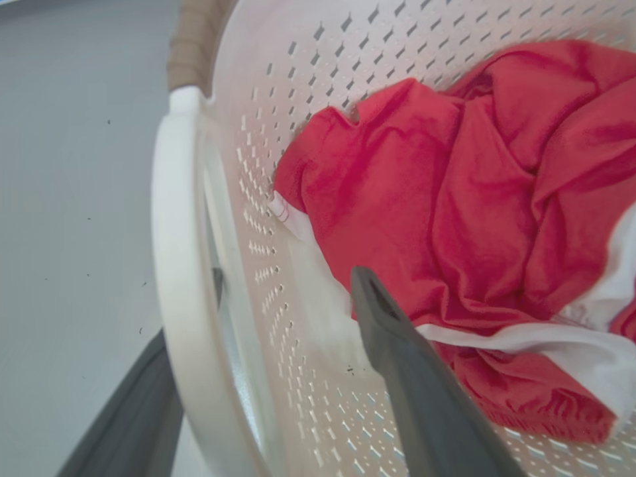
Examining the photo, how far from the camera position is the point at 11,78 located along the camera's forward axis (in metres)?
0.196

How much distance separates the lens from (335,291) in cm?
21.2

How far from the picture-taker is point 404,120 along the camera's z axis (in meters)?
0.197

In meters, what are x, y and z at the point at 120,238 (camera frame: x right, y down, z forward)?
(-0.132, 0.000, 0.207)

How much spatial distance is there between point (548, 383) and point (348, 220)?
128 millimetres

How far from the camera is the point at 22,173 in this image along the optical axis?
195mm

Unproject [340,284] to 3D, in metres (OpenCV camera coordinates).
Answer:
(0.014, 0.030, 0.212)

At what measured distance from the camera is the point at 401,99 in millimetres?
200

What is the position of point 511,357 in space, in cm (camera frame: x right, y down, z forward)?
(9.8, 6.1, 16.8)

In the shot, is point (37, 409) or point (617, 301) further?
point (37, 409)

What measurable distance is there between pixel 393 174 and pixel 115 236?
0.604 ft

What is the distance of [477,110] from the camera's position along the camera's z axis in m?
0.187

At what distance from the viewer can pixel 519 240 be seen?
7.26 inches

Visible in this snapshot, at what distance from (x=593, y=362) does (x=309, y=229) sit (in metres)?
0.153

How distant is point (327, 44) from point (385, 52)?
4.0cm

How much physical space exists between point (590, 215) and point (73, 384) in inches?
12.45

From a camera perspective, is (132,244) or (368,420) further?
(132,244)

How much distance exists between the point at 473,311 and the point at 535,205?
65mm

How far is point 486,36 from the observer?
188mm

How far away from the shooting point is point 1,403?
187mm

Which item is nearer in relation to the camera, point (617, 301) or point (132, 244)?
point (617, 301)
